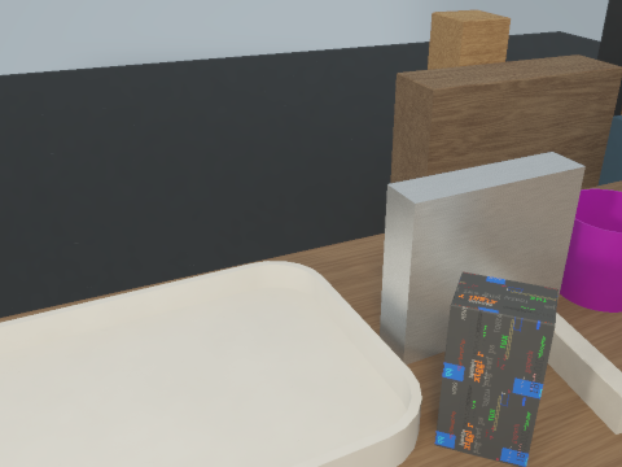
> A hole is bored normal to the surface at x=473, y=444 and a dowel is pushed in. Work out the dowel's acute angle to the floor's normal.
90°.
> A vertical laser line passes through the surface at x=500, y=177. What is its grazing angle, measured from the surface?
89°.
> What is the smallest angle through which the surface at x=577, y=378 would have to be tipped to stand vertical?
0°.
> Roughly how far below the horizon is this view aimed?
28°.
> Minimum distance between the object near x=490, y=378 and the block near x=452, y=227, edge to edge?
0.055 m.
